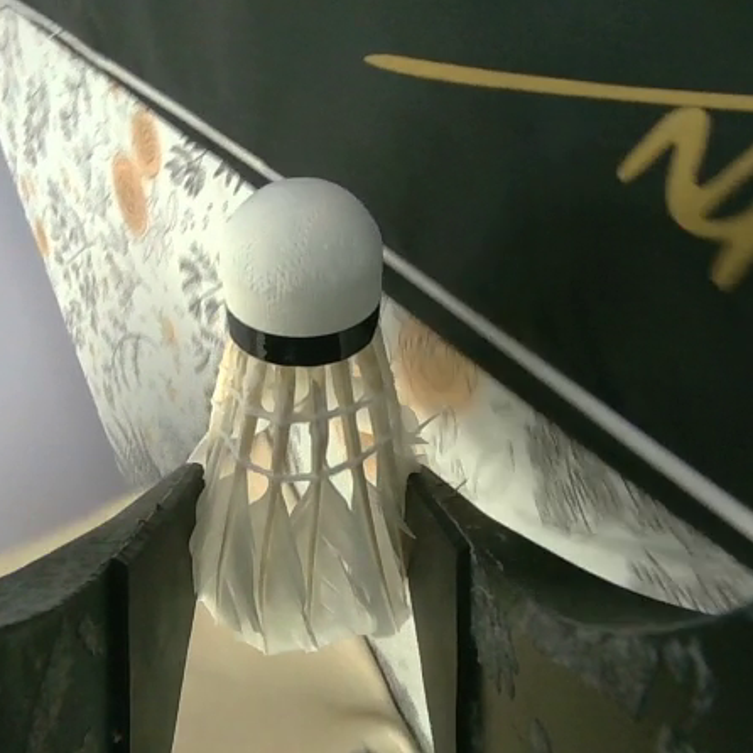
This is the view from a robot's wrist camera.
Do you think the white shuttlecock @ (306, 451) is narrow enough for the gripper fingers if they open to 0.6 in? Answer: No
To bring the black cover @ (632, 215) to the white shuttlecock @ (306, 451), is the motion to the right or to the left in the image? Answer: left
Considering only the image's vertical axis, to reach the black cover @ (632, 215), which way does the white shuttlecock @ (306, 451) need to move? Answer: up
